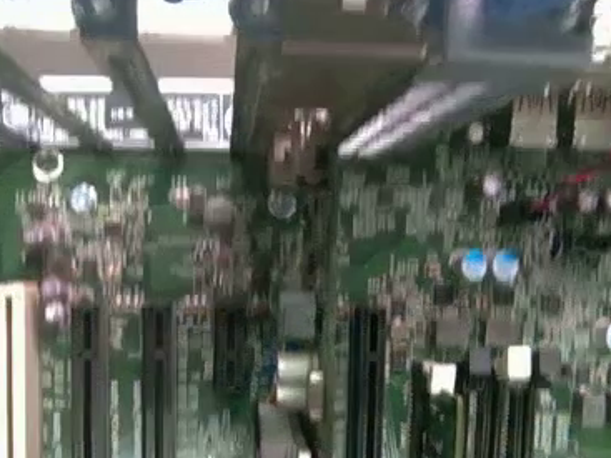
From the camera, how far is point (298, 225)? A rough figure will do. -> 8 in
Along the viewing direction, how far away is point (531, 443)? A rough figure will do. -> 8 in
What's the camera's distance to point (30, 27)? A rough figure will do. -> 3 in
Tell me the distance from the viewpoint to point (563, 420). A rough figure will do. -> 8 in
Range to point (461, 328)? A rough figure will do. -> 8 in
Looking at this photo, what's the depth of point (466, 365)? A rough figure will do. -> 7 in
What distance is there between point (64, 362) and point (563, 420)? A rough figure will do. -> 6 in
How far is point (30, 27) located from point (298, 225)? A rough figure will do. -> 5 in
